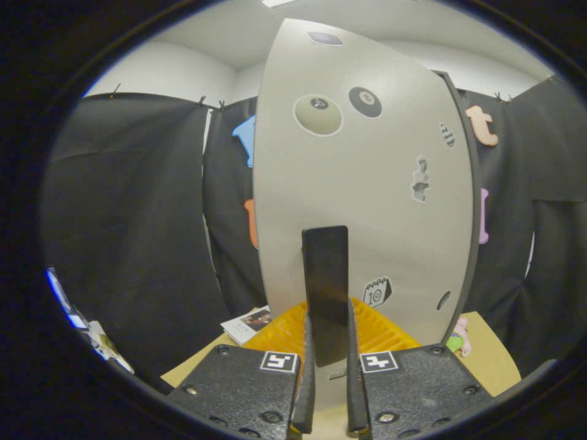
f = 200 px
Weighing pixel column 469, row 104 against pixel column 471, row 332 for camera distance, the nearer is pixel column 471, row 332.
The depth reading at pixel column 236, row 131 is 1057 mm.
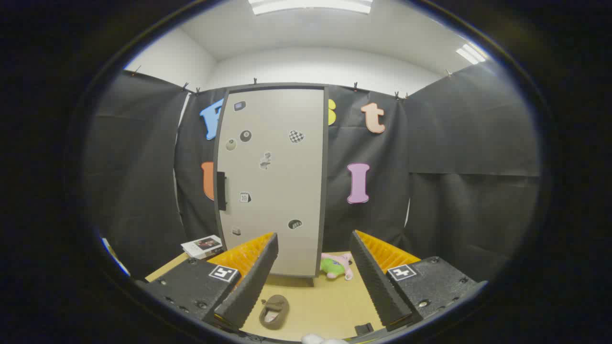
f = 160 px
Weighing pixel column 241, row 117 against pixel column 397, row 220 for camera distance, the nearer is pixel column 241, row 117.
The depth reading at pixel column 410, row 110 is 991 mm.
